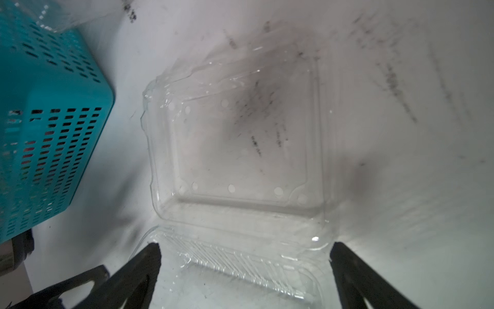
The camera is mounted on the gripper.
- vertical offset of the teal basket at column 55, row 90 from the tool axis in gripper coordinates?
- 0.063 metres up.
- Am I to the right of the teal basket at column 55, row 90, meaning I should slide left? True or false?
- True.
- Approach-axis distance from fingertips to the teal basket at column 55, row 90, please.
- About 0.116 metres.
